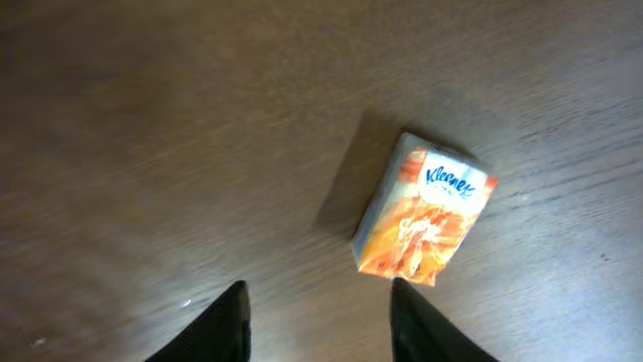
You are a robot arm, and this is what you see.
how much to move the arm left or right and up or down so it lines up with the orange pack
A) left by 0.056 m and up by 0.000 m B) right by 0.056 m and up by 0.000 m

B) right by 0.056 m and up by 0.000 m

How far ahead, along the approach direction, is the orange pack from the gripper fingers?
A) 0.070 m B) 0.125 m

A) 0.070 m

